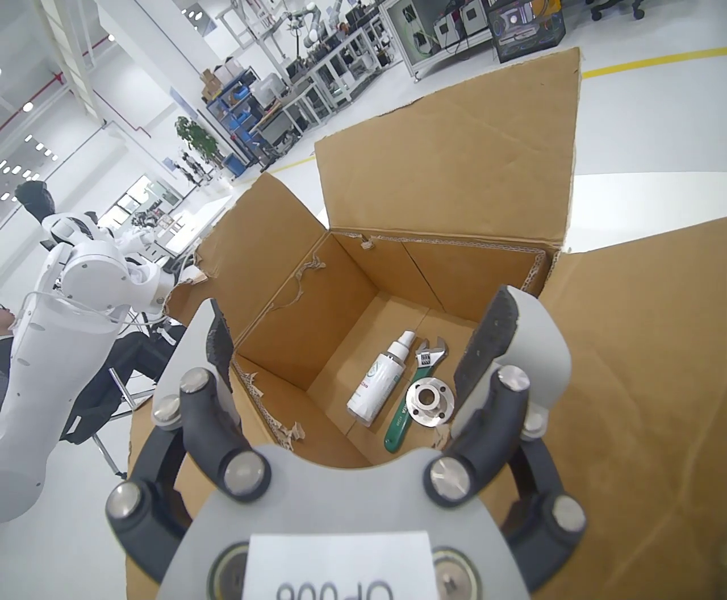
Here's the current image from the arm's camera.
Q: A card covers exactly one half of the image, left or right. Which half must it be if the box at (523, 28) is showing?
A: Left.
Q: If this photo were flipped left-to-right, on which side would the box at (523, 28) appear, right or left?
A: Left.
